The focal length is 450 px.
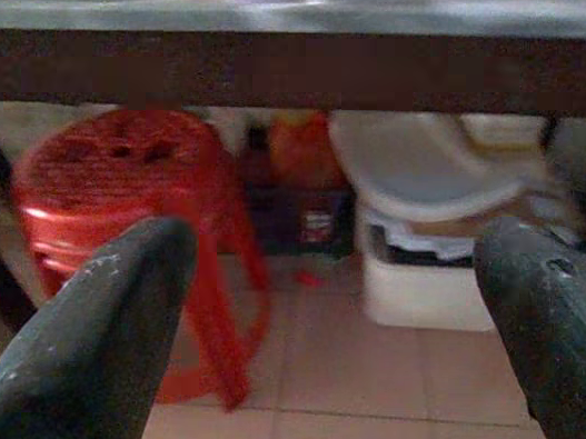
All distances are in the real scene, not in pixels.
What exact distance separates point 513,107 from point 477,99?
0.03 m

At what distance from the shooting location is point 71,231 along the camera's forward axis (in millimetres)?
565

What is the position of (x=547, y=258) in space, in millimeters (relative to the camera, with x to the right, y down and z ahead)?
(45, 7, 77)

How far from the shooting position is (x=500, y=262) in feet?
0.29

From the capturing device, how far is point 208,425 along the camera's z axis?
84.0 centimetres

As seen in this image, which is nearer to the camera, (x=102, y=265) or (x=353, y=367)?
(x=102, y=265)

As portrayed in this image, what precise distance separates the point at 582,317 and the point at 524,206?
2.834ft

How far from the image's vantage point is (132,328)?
7.1 centimetres

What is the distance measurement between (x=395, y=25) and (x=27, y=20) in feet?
0.91

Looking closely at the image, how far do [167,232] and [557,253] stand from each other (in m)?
0.07

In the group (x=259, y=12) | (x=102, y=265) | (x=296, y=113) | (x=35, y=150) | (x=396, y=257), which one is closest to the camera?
(x=102, y=265)

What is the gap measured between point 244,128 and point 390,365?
23.23 inches

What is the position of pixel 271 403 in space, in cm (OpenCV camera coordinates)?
(-3.9, 35.1, 85.8)

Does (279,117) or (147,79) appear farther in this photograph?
(279,117)

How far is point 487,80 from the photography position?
346 mm

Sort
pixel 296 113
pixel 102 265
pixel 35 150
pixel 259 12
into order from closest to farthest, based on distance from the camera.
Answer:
pixel 102 265 < pixel 259 12 < pixel 35 150 < pixel 296 113

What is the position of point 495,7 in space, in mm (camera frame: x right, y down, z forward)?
(147, -154, 319)

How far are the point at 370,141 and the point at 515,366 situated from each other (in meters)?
0.88

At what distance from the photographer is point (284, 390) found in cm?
87.2

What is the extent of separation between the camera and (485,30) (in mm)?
307

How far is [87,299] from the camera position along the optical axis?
0.07 metres

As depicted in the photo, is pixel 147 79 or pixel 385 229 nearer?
pixel 147 79

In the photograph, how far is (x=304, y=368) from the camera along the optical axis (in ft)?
2.95
